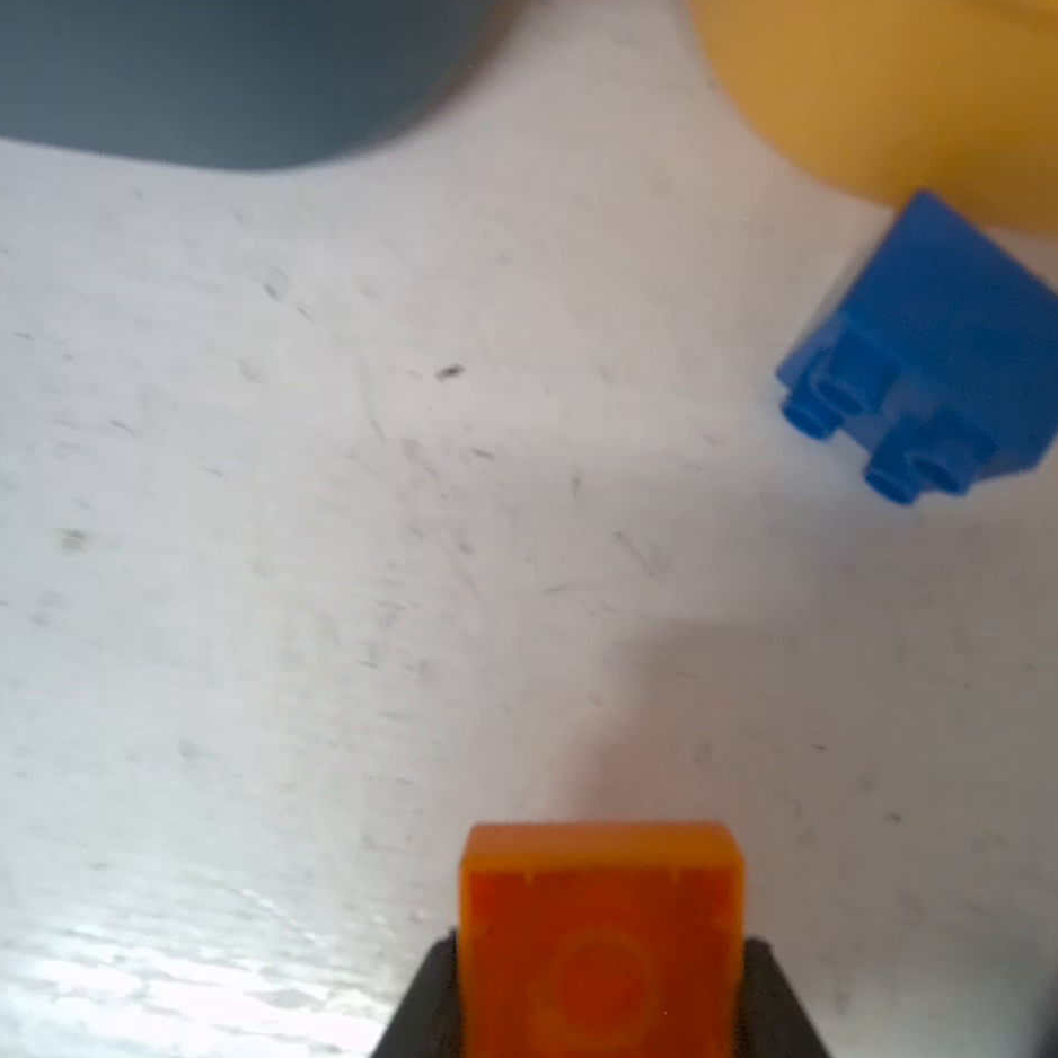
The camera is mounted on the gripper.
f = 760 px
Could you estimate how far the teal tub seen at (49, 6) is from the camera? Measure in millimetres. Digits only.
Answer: 70
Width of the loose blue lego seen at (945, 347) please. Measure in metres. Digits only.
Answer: 0.032
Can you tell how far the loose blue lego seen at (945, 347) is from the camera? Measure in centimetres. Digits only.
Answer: 9.5
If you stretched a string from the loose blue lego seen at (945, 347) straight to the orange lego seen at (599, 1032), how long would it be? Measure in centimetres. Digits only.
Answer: 8.4
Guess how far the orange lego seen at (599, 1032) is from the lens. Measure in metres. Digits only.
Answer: 0.078
